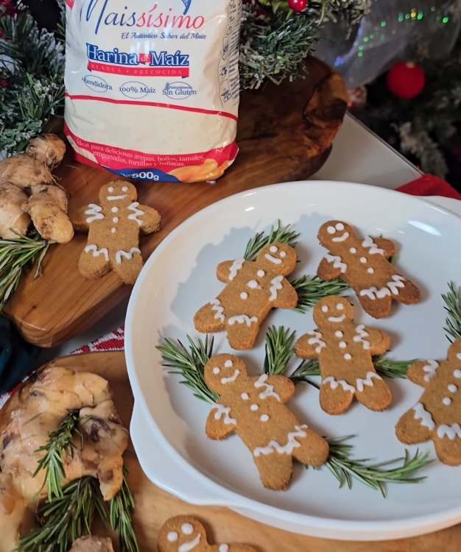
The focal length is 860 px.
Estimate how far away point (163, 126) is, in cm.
64.3
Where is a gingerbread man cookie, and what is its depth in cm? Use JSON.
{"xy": [261, 420], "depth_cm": 54.0}
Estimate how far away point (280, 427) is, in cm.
53.6
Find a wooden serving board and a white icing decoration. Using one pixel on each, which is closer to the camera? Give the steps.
Wooden serving board: pixel (263, 158), depth ≈ 70.5 cm
White icing decoration: pixel (283, 447), depth ≈ 52.6 cm
Compare the depths: 52.6 < 70.5
Closer to the camera: white icing decoration
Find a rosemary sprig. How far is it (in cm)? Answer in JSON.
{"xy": [372, 470], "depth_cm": 52.3}
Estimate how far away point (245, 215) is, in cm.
65.1
